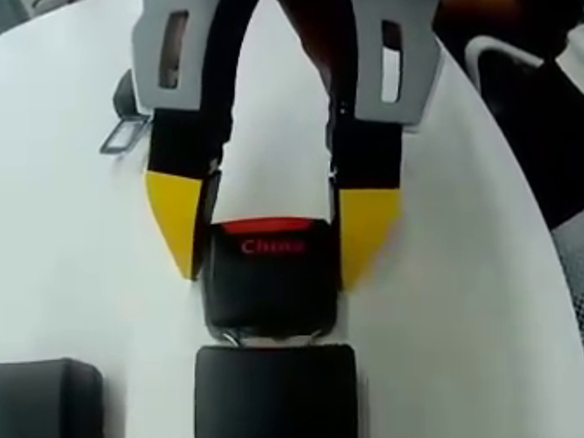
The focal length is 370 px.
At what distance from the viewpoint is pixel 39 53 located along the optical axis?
0.297 m

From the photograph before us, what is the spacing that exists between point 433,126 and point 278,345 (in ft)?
0.564

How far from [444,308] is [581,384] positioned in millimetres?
89

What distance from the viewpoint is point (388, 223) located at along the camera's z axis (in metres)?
0.126

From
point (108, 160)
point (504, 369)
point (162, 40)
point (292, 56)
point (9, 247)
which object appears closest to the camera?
point (162, 40)

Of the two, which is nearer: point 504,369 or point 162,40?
point 162,40

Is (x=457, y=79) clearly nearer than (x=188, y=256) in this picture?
No

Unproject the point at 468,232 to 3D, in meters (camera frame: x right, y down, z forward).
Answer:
(0.088, 0.002, 0.172)

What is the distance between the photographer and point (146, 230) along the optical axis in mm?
161

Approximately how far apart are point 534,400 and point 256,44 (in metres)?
0.291

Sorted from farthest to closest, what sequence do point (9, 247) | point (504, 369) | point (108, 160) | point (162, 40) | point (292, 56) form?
point (292, 56) > point (108, 160) > point (9, 247) > point (504, 369) > point (162, 40)

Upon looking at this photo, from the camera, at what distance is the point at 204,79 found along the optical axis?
11.4 cm

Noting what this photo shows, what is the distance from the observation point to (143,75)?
0.111 meters

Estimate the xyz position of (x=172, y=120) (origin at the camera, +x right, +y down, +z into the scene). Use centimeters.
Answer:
(-3.8, -3.4, 11.6)

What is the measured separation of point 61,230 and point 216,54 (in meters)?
0.116

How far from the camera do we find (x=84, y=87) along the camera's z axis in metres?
0.239

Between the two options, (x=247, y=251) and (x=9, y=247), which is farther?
(x=9, y=247)

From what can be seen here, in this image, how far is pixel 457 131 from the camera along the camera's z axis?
0.221 meters

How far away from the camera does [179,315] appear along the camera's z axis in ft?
0.450

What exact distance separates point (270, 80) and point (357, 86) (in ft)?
0.453

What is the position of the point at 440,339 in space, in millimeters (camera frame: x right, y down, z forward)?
(62, 47, 137)

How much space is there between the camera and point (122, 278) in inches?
5.73

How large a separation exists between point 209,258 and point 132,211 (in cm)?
6.6
